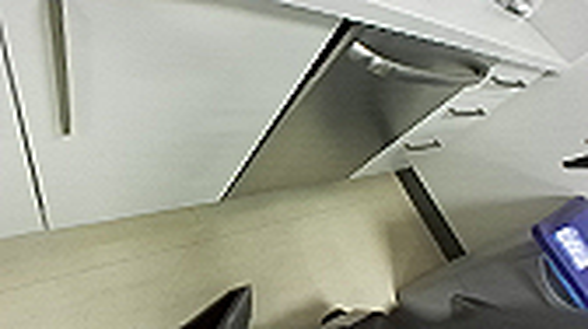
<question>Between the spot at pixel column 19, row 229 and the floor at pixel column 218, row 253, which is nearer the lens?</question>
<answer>the spot at pixel column 19, row 229</answer>
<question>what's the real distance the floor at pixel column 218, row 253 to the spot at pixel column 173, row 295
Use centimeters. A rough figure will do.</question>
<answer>19cm</answer>
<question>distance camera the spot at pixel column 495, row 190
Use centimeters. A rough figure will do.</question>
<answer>146cm</answer>
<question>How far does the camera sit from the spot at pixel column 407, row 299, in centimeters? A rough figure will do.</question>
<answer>129cm</answer>
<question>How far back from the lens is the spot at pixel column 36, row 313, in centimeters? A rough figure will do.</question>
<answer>82cm</answer>
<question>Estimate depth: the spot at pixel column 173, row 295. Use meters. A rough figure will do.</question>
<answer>0.97m</answer>
